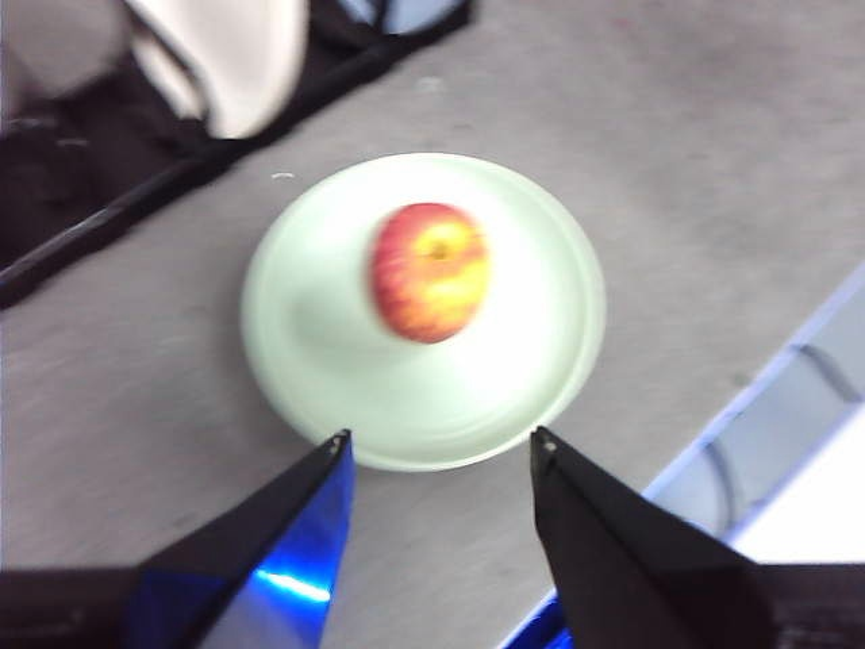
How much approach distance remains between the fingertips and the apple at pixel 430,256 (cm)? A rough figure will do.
20 centimetres
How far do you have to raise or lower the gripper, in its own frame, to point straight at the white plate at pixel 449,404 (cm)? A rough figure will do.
down by 9 centimetres
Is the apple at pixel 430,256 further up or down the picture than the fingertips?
up
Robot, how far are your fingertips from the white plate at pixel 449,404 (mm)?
217 millimetres
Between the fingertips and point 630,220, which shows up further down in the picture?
the fingertips
